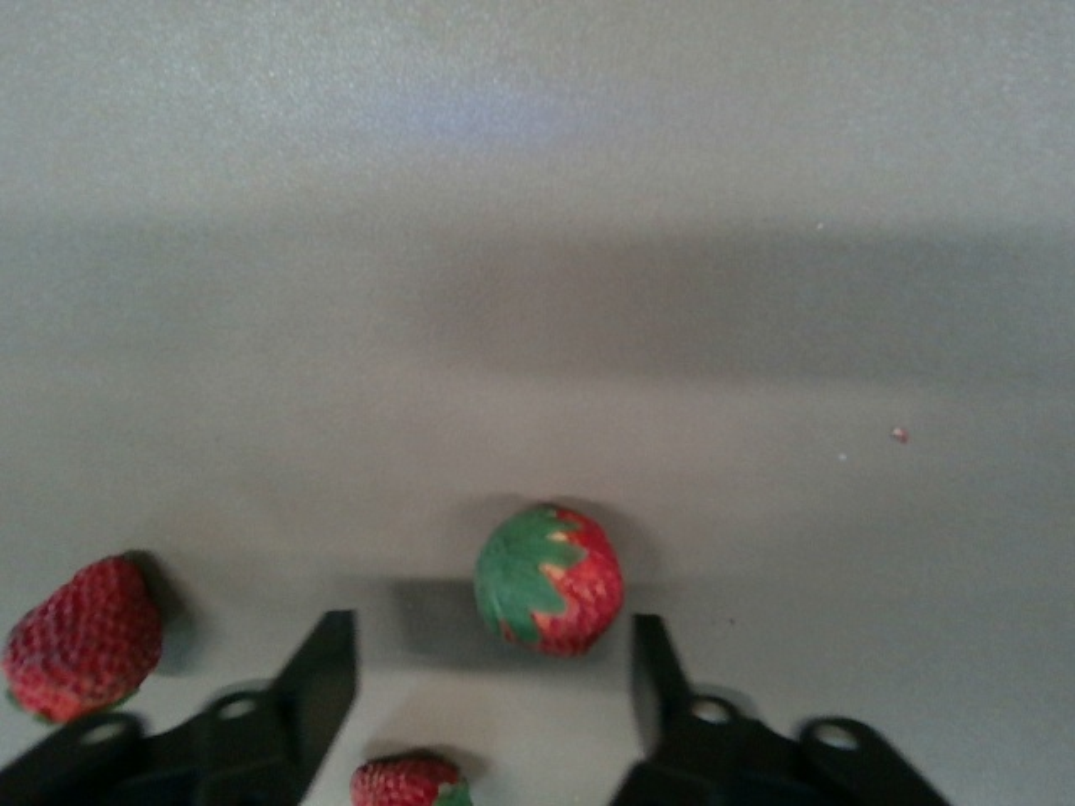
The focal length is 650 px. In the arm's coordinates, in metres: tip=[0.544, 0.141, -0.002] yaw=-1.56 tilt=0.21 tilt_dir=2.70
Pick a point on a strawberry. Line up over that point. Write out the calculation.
Strawberry: pixel (79, 654)
Going straight down, the gripper lands at: (501, 630)
Error right in the picture ≈ -0.098 m
Error up in the picture ≈ 0.004 m
Picture right, in the arm's axes = (cos(yaw), sin(yaw)) = (cos(-1.56), sin(-1.56)) = (0.011, -1.000)
Picture up, in the arm's axes = (-sin(yaw), cos(yaw)) = (1.000, 0.011)
Move = error right × picture right + error up × picture up = -0.098 × (0.011, -1.000) + 0.004 × (1.000, 0.011) = (0.003, 0.098) m
Target = tip + move = (0.544, 0.141) + (0.003, 0.098) = (0.547, 0.239) m
Length of the move = √(0.003² + 0.098²) = 0.098 m
Lined up to begin with (within 0.02 m)? 0.098 ≥ 0.02, so no
